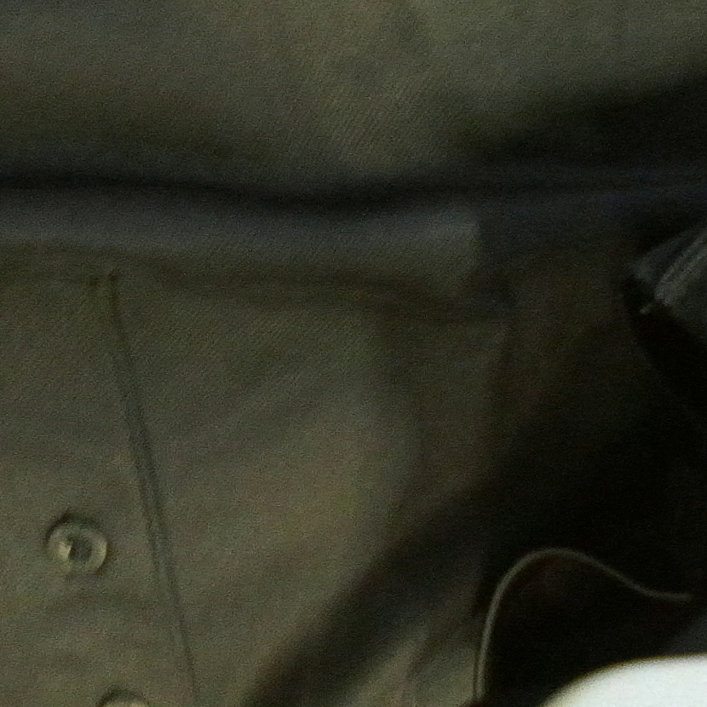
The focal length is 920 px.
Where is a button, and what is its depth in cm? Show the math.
Position in the image: (77, 541)
Edges: (57, 524), (101, 568)
Span in the image = √((101 - 57)² + (568 - 524)²) = 62 px
Actual span ≈ 1.3 cm
Distance = focal length × actual span / span in the image = 920 × 1.3 / 62 = 19.3 cm
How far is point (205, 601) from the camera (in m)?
0.20
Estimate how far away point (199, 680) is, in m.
0.21
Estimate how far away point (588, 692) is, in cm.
7.7
